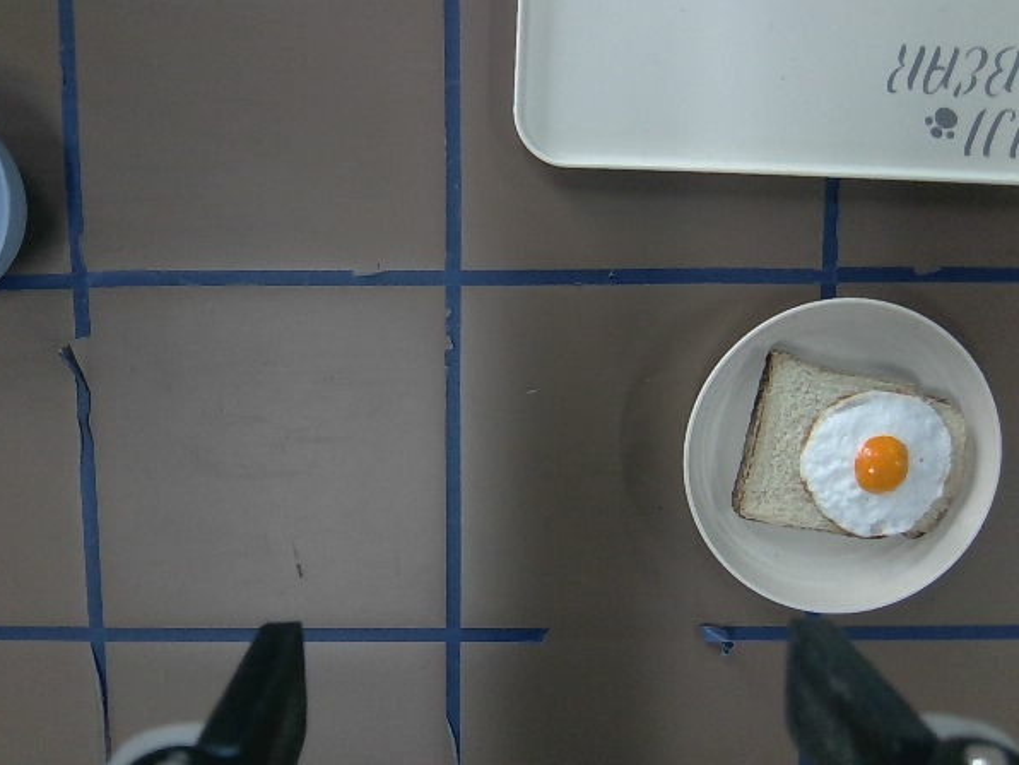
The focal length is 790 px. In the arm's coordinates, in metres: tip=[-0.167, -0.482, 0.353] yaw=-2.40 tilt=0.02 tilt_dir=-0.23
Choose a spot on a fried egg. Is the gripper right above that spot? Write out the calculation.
Fried egg: at (876, 452)
Where the gripper would land: (500, 393)
Offset right in the image: about 0.231 m
Offset up in the image: about -0.035 m
Image right, in the arm's axes = (cos(yaw), sin(yaw)) = (cos(-2.40), sin(-2.40)) = (-0.737, -0.675)
Image up, in the arm's axes = (-sin(yaw), cos(yaw)) = (0.675, -0.737)
Move = offset right * image right + offset up * image up = 0.231 * (-0.737, -0.675) + (-0.035) * (0.675, -0.737) = (-0.194, -0.130) m
Goal = tip + move = (-0.167, -0.482) + (-0.194, -0.130) = (-0.361, -0.612) m
Length of the move = sqrt((-0.194)^2 + (-0.130)^2) = 0.234 m
Lined up (within 0.02 m)? 0.234 >= 0.02, so no
